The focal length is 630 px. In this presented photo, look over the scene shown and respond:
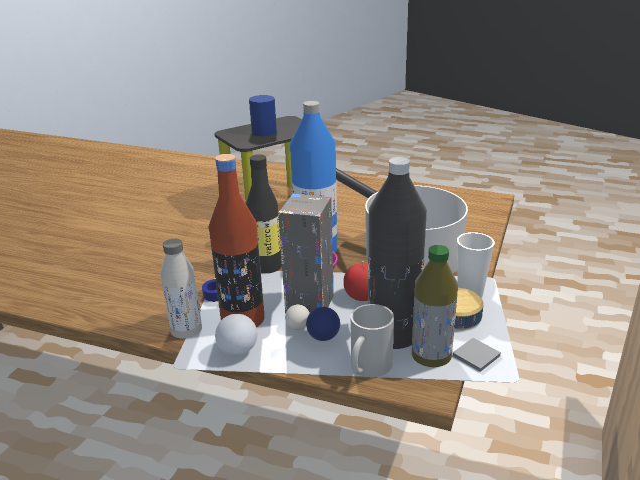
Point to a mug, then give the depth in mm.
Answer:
[372, 340], 935 mm

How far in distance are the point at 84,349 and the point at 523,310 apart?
5.141 feet

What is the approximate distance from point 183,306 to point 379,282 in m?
0.324

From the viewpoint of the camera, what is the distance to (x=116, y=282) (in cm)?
123.7

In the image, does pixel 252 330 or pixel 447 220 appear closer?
pixel 252 330

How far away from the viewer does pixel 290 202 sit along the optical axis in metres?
1.058

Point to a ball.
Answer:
[296, 317]

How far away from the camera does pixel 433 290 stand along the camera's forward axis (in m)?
0.920

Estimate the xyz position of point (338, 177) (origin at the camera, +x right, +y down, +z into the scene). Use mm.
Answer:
(39, -133, 1339)

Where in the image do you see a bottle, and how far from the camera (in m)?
[434, 310], 0.932 m

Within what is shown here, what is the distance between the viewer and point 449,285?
0.922m

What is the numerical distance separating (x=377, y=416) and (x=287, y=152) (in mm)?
840

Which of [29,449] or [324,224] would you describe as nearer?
[324,224]

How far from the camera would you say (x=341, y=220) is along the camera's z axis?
1438mm

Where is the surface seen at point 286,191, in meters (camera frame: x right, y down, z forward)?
(-0.083, -0.121, 1.587)

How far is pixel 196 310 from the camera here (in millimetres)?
1065

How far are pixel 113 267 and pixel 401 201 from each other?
2.157ft

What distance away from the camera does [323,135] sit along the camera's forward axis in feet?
3.890

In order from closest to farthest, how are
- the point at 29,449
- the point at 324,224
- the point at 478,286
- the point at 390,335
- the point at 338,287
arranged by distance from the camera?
the point at 390,335, the point at 324,224, the point at 478,286, the point at 338,287, the point at 29,449

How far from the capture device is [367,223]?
122.5 cm
